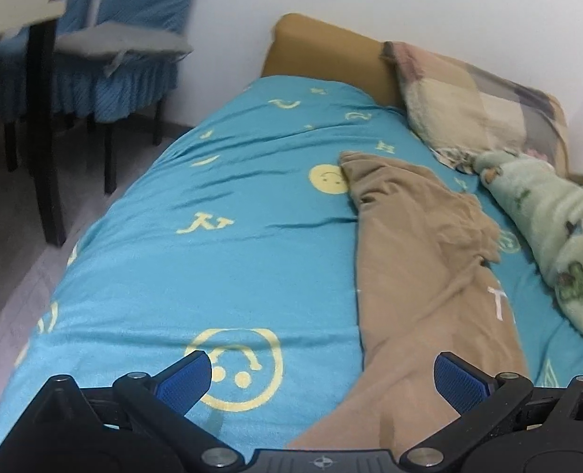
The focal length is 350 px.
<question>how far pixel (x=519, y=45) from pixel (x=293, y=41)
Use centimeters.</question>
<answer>76.9 cm.</answer>
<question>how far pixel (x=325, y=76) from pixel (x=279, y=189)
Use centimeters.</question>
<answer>65.3 cm.</answer>
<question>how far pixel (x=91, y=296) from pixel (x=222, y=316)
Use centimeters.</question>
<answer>11.3 cm.</answer>
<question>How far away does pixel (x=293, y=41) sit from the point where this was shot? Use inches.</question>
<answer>35.8 in.</answer>
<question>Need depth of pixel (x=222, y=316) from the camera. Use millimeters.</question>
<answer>268 mm.</answer>
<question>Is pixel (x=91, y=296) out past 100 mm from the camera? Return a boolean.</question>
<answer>True</answer>
